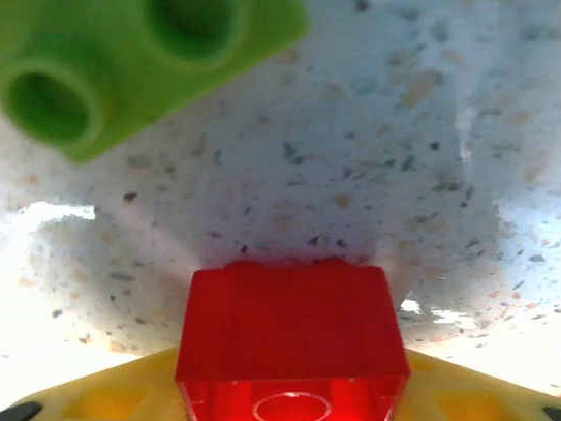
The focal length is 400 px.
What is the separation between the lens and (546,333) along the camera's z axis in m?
0.089

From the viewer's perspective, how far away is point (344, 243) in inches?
2.73

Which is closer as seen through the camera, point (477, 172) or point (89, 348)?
point (477, 172)

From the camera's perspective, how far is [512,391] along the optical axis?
2.57 inches

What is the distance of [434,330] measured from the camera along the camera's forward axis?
8.8cm

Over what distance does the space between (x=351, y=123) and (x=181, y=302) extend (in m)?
0.049

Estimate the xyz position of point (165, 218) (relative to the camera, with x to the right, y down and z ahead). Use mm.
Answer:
(-18, 1, 65)

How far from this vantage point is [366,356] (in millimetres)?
60

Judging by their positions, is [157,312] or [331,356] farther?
[157,312]

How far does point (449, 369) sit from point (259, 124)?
0.056m

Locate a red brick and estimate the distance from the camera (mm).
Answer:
(290, 364), 59 mm

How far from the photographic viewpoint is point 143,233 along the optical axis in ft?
0.220

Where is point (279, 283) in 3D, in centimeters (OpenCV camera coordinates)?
(0.0, 1.3, 6.9)

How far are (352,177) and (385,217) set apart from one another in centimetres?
1.0

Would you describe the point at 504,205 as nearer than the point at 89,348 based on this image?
Yes

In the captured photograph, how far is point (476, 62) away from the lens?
0.049 metres

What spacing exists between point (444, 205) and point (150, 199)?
4.6cm

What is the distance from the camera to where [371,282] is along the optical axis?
0.225 feet
